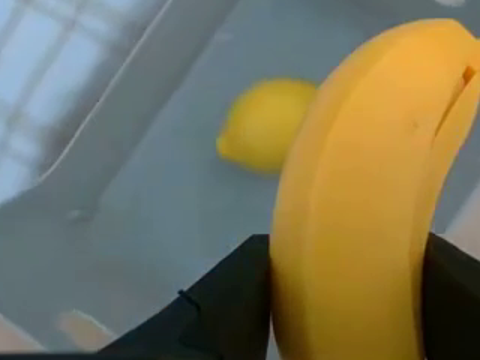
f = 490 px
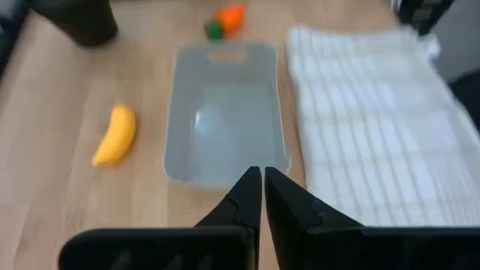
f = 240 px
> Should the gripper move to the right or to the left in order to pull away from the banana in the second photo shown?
Right.
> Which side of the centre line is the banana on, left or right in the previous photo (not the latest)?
Right.
